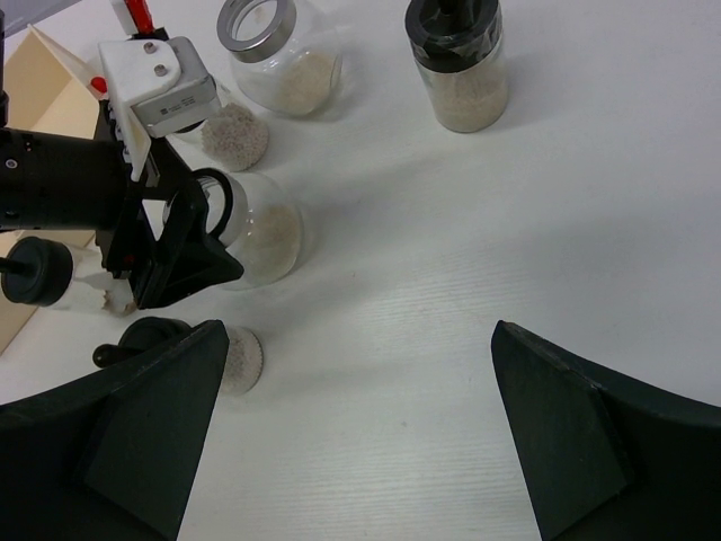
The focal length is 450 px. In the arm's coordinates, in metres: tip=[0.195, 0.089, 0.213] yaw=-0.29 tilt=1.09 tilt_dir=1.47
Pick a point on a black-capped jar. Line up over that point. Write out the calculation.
Black-capped jar: pixel (457, 63)
Spot straight below the gripper: (457, 348)
Gap right in the image ≈ 0.024 m
Gap up in the image ≈ 0.185 m
Image right, in the arm's axes = (cos(yaw), sin(yaw)) = (cos(-0.29), sin(-0.29)) = (0.958, -0.286)
Image up, in the arm's axes = (-sin(yaw), cos(yaw)) = (0.286, 0.958)
Move = gap right × image right + gap up × image up = 0.024 × (0.958, -0.286) + 0.185 × (0.286, 0.958) = (0.076, 0.170) m
Goal = tip + move = (0.195, 0.089) + (0.076, 0.170) = (0.271, 0.259) m
Distance to move = √(0.076² + 0.170²) = 0.186 m
Lined up before moving (within 0.02 m)? 0.186 ≥ 0.02, so no
